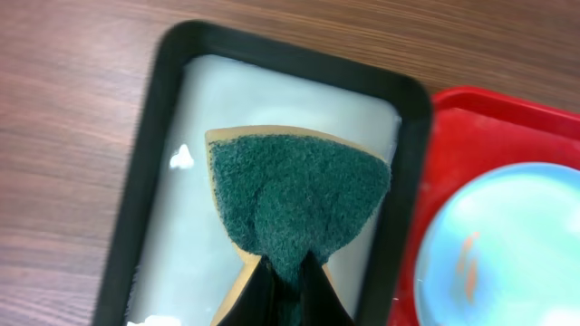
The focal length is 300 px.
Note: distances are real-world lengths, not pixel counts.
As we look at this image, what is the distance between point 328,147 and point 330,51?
161mm

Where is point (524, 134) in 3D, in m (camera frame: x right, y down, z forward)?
(0.194, -0.024, 0.241)

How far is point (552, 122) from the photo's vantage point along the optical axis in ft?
0.770

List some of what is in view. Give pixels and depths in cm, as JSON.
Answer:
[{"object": "teal sponge", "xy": [294, 190], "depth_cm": 9.2}, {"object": "grey tray", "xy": [154, 136], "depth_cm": 20.2}]

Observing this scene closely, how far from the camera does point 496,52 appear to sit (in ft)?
0.799

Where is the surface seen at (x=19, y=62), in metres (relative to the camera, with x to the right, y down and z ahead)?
(-0.204, -0.077, 0.219)

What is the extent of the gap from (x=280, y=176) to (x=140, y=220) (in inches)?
6.23

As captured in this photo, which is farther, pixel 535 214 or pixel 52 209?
pixel 535 214

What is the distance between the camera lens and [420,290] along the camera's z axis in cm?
23.5

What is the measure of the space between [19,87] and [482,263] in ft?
1.271

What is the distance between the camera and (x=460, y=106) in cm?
23.4

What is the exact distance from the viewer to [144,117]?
0.607ft

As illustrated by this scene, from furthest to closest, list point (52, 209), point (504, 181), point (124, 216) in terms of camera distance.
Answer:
1. point (504, 181)
2. point (52, 209)
3. point (124, 216)

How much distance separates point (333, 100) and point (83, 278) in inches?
9.22

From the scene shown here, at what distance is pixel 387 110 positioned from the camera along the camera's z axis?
233 mm

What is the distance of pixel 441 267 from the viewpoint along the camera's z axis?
0.236m

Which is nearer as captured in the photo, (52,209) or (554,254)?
(52,209)

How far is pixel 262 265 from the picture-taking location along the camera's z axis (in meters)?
0.081
